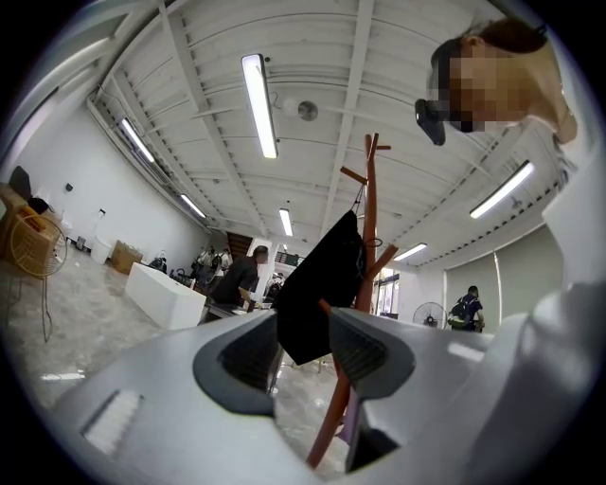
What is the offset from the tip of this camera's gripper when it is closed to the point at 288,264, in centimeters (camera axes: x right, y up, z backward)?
(-59.6, -73.7, -446.8)

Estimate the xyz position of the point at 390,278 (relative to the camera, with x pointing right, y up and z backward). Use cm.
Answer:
(308.3, -141.2, -470.0)

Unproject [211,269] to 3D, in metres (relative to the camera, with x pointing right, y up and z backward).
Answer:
(-2.541, -0.779, -3.381)

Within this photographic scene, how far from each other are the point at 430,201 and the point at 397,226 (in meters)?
0.952

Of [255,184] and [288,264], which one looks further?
[288,264]

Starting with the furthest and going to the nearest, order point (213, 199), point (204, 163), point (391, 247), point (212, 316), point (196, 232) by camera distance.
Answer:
1. point (196, 232)
2. point (213, 199)
3. point (204, 163)
4. point (212, 316)
5. point (391, 247)

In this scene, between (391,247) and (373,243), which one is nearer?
(391,247)

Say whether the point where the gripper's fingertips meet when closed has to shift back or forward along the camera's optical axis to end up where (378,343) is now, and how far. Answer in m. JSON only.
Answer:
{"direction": "back", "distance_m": 0.048}

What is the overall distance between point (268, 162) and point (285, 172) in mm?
331

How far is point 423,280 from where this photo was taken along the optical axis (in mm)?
3879

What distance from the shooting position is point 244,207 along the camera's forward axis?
362.0 centimetres

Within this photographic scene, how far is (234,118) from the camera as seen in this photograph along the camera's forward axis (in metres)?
1.477

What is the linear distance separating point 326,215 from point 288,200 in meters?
0.863

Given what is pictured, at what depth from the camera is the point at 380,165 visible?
5.524 ft

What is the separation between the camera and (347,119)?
45.87 inches

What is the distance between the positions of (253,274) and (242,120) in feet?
6.712

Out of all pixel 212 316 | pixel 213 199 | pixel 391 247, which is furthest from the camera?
pixel 213 199

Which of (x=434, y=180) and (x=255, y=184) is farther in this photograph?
(x=255, y=184)

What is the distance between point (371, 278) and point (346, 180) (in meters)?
2.153

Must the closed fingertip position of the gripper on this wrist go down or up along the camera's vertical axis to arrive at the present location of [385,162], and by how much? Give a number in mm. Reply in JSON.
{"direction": "up", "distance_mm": 1090}

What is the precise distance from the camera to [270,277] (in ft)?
14.240

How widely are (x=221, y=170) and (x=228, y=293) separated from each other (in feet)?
7.968

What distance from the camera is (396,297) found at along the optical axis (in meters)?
4.562

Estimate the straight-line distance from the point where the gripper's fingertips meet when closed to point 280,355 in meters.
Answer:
1.298

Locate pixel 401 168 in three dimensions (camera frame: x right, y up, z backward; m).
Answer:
(1.290, 0.980, -1.596)

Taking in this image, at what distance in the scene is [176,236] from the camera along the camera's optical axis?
3582 mm

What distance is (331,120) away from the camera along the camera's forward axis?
1.329 meters
